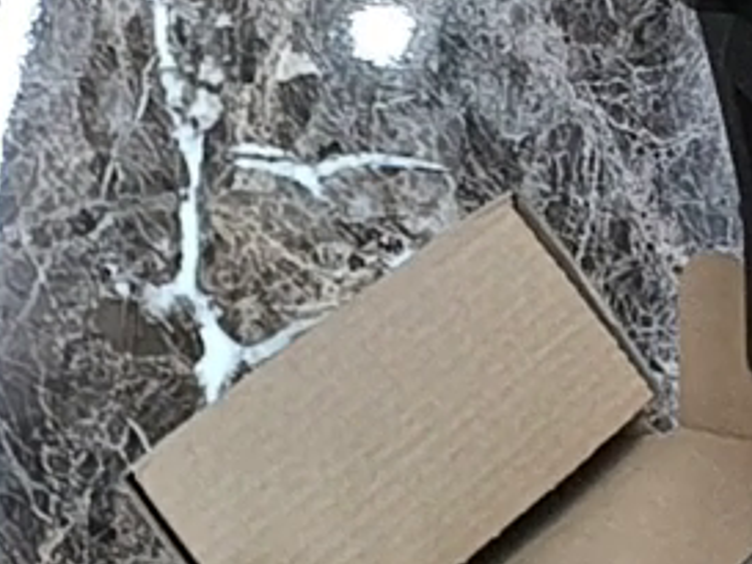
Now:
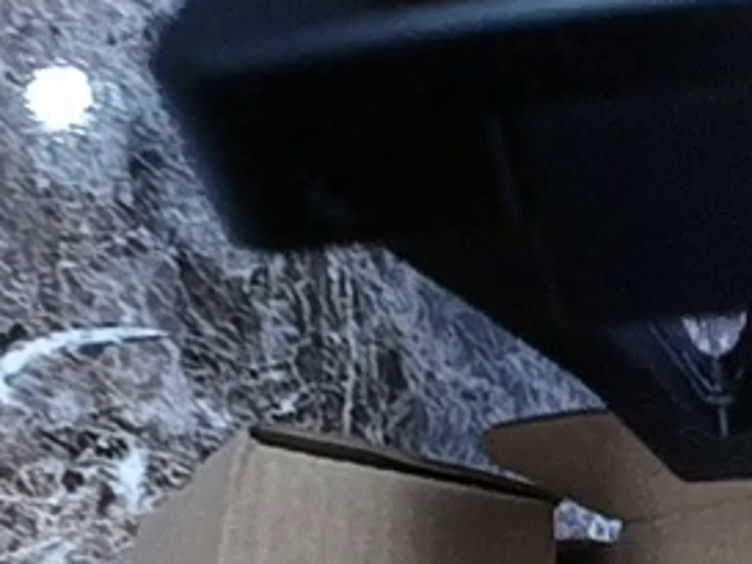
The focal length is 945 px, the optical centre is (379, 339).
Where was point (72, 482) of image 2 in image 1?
[355, 264]
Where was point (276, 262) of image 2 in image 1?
[543, 135]
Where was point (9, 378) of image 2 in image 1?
[322, 179]
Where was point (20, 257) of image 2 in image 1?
[345, 94]
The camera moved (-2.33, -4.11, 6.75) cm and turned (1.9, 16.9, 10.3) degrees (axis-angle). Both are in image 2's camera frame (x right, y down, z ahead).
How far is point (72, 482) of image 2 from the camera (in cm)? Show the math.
Match in image 1: (355, 264)
Lens distortion: too large to triangulate
Estimated depth ≈ 22.8 cm
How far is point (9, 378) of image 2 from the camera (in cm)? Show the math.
Match in image 1: (322, 179)
Lens distortion: too large to triangulate
Estimated depth ≈ 22.7 cm
